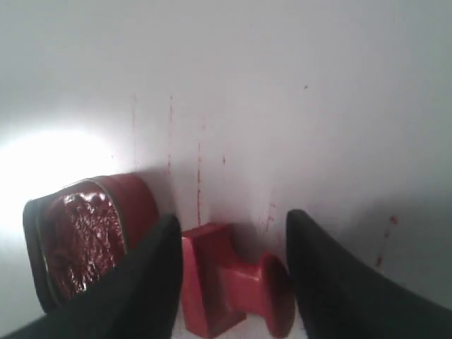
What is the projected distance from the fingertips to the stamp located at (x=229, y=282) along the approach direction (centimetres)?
approximately 0.6 centimetres

